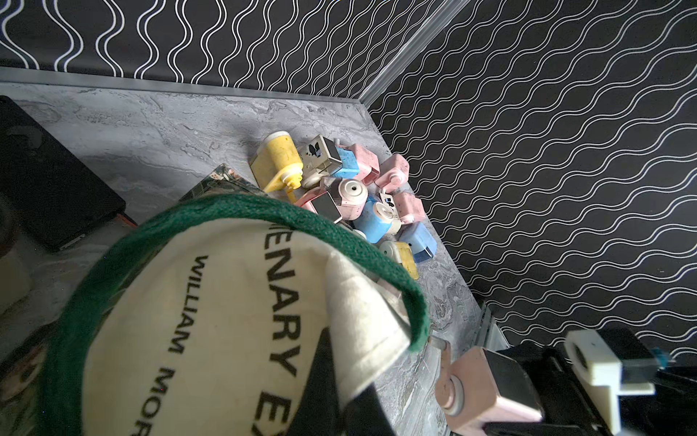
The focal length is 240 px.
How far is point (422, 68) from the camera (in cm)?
74.4
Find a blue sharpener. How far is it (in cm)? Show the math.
Position in the image: (417, 237)
Endpoints: (407, 227), (430, 258)
Span in the image = √((430 - 407)² + (258 - 227)²) = 39 px
Actual span ≈ 8.9 cm
Depth = focal length · actual span / span in the image = 240 · 8.9 / 39 = 54.8 cm
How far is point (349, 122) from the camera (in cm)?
70.9
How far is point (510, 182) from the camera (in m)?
0.666
